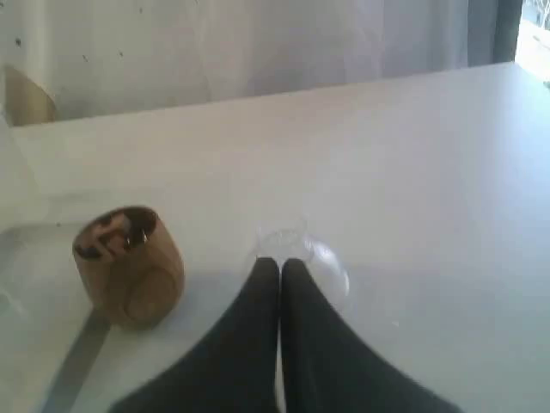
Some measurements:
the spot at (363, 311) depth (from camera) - 29.8 centimetres.
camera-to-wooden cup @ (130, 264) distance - 29.7 centimetres.
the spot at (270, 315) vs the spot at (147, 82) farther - The spot at (147, 82).
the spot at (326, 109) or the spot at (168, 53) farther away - The spot at (168, 53).
